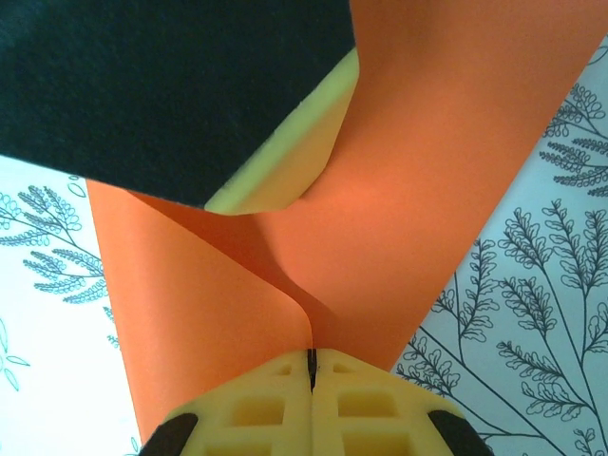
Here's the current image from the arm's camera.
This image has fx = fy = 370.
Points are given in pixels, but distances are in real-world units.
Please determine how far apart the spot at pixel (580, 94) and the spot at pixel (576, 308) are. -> Around 0.056 metres
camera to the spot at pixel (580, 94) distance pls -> Around 0.096 metres
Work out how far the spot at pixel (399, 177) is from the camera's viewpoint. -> Around 0.095 metres
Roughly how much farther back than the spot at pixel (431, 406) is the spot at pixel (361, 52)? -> Around 0.034 metres
